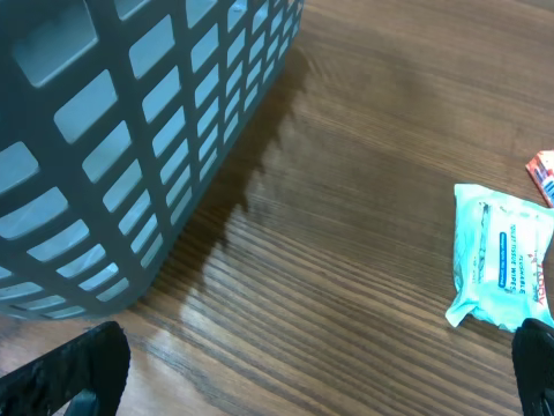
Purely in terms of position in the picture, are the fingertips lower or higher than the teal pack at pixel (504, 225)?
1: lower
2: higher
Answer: 1
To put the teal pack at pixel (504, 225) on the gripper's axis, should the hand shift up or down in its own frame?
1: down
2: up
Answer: 1
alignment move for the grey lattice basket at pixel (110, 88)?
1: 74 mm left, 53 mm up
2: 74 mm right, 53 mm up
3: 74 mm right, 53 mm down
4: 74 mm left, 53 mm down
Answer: 1
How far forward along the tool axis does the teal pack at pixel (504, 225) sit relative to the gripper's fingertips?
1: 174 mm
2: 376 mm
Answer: 1
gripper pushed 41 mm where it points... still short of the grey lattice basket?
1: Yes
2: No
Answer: 1
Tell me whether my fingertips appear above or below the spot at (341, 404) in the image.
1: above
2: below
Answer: 1
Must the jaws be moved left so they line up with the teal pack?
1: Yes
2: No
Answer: 2
